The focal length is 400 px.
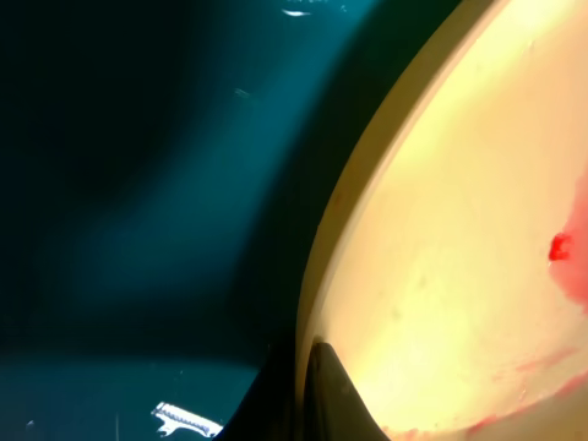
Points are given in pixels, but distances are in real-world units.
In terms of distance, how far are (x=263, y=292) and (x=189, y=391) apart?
0.104ft

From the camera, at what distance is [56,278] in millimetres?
72

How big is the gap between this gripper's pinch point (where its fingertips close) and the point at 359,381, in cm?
2.2

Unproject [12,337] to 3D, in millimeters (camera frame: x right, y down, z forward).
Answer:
(-52, 22, 74)

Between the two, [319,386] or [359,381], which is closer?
[319,386]

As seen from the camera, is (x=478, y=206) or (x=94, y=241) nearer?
(x=94, y=241)

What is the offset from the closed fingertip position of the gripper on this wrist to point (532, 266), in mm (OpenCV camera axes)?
(68, -21, 17)

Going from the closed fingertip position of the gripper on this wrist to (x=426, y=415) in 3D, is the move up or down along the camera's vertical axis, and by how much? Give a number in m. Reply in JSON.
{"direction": "down", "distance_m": 0.029}

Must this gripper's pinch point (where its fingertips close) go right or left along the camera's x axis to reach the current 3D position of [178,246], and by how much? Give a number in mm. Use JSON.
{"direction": "left", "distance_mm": 23}

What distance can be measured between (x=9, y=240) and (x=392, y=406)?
105 millimetres

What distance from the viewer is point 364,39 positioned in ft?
0.22

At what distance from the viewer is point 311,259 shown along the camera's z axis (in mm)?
86

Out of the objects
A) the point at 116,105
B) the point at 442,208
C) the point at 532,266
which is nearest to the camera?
the point at 116,105

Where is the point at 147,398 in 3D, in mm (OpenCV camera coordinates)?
(-34, 41, 91)

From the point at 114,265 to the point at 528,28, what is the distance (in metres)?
0.09

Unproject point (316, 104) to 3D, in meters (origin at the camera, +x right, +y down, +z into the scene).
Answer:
(0.004, -0.021, 0.071)

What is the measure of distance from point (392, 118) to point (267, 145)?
2.5cm

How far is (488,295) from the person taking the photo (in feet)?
0.36

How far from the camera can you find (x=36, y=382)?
0.08 m

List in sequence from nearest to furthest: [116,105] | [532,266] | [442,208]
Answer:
1. [116,105]
2. [442,208]
3. [532,266]

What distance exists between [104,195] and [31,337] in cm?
3.3

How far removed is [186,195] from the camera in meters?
0.07

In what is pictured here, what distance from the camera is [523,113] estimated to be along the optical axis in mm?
86

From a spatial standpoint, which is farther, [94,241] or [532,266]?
[532,266]

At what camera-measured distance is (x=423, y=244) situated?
93 millimetres

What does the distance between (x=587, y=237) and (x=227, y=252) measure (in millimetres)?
107

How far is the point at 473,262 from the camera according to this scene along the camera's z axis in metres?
0.10
